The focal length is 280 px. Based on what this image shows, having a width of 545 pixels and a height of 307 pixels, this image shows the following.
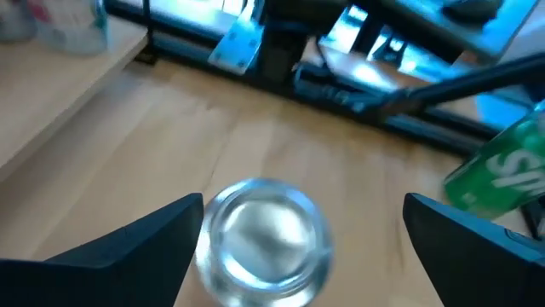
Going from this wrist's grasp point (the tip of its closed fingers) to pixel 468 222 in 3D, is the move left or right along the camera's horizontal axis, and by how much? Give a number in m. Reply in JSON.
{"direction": "right", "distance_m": 0.045}

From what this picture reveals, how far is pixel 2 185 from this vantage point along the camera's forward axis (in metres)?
0.224

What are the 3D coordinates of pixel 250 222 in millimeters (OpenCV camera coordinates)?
(-11, 29, 123)

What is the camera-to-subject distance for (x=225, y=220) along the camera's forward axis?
12.1 centimetres

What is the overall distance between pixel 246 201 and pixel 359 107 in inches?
10.85

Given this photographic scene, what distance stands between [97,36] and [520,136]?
40.6 centimetres

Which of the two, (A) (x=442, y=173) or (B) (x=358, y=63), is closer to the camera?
(A) (x=442, y=173)

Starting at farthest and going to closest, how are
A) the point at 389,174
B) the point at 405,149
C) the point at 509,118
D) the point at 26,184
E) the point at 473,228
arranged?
1. the point at 509,118
2. the point at 405,149
3. the point at 389,174
4. the point at 26,184
5. the point at 473,228

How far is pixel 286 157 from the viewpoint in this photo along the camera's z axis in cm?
31.1

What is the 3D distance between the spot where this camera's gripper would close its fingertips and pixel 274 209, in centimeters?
2.2

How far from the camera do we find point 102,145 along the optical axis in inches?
10.53

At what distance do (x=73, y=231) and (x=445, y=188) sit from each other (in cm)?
38.0

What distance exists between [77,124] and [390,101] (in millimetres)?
351

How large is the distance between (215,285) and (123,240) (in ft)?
0.179

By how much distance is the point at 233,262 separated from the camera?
0.370 ft

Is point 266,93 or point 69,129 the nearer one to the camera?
point 69,129

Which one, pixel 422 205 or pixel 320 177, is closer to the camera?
pixel 422 205

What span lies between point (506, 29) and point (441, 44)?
0.544 feet

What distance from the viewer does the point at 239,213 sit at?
0.407 ft

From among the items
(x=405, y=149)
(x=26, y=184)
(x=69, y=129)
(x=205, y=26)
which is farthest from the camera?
(x=205, y=26)

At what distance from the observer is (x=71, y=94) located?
0.239 metres

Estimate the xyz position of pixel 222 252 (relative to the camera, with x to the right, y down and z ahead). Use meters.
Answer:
(-0.022, 0.040, 0.114)

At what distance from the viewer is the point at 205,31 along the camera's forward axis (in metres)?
0.394

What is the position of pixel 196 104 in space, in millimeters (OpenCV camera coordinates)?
(-94, -62, 329)

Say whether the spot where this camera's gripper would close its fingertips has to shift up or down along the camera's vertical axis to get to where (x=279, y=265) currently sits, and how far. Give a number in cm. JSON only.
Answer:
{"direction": "down", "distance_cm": 2.7}

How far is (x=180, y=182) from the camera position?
0.862 ft

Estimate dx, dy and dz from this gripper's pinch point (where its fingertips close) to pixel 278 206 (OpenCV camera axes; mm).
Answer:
(-9, 5, 20)
